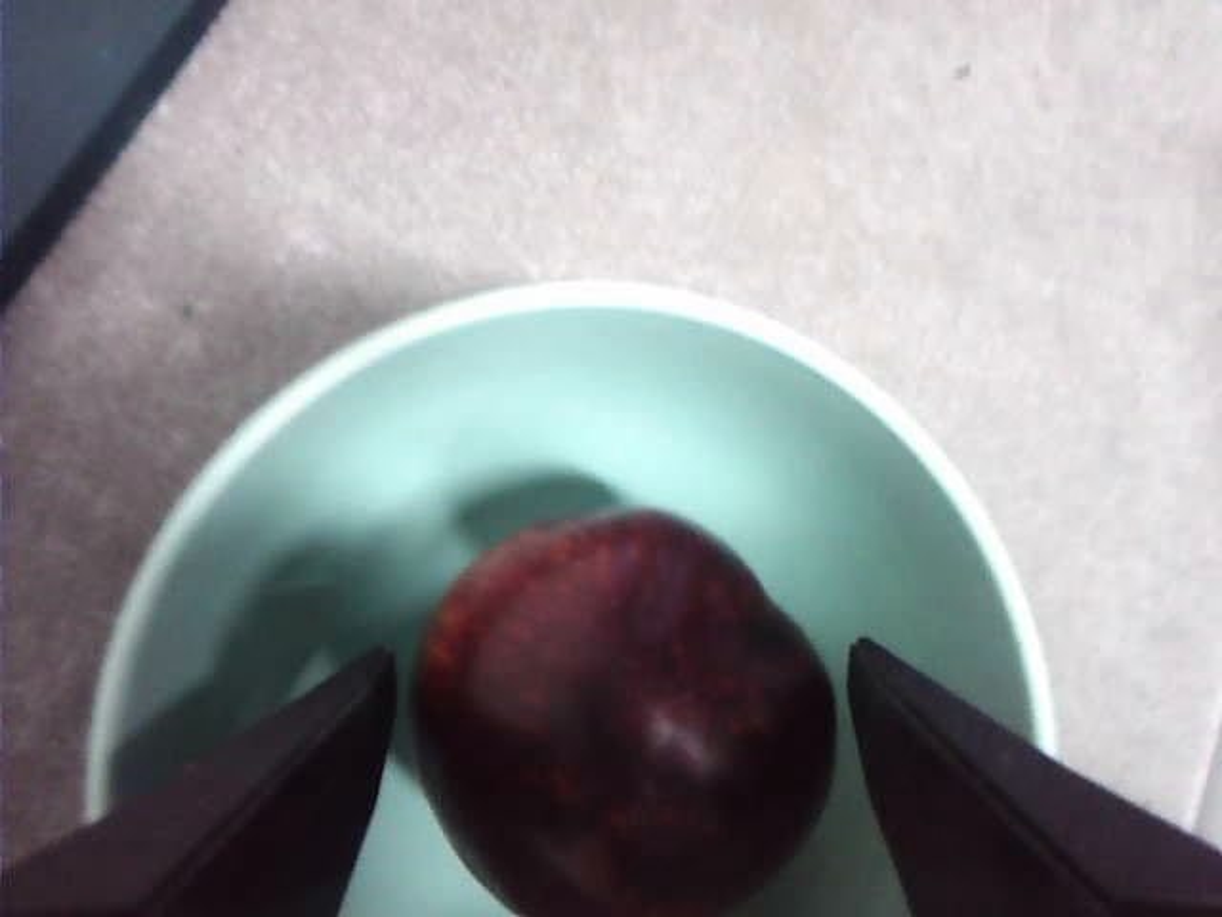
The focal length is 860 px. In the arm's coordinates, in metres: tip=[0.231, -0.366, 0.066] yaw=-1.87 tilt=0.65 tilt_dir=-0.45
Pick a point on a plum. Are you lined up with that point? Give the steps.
Plum: pixel (627, 713)
Going straight down, the gripper lands at: (632, 668)
Gap right in the image ≈ -0.003 m
Gap up in the image ≈ -0.006 m
Image right, in the arm's axes = (cos(yaw), sin(yaw)) = (cos(-1.87), sin(-1.87)) = (-0.295, -0.956)
Image up, in the arm's axes = (-sin(yaw), cos(yaw)) = (0.956, -0.295)
Move = gap right × image right + gap up × image up = -0.003 × (-0.295, -0.956) + (-0.006) × (0.956, -0.295) = (-0.005, 0.005) m
New position = tip + move = (0.231, -0.366) + (-0.005, 0.005) = (0.226, -0.361) m
Distance to move = √((-0.005)² + 0.005²) = 0.007 m
Lined up (within 0.02 m)? 0.007 < 0.02, so yes
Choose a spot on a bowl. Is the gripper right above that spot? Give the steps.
Bowl: pixel (571, 409)
Going straight down, the gripper lands at: (632, 668)
Gap right in the image ≈ -0.008 m
Gap up in the image ≈ 0.044 m
Image right, in the arm's axes = (cos(yaw), sin(yaw)) = (cos(-1.87), sin(-1.87)) = (-0.295, -0.956)
Image up, in the arm's axes = (-sin(yaw), cos(yaw)) = (0.956, -0.295)
Move = gap right × image right + gap up × image up = -0.008 × (-0.295, -0.956) + 0.044 × (0.956, -0.295) = (0.044, -0.005) m
New position = tip + move = (0.231, -0.366) + (0.044, -0.005) = (0.275, -0.371) m
Distance to move = √(0.044² + (-0.005)²) = 0.044 m
Lined up (within 0.02 m)? 0.044 ≥ 0.02, so no
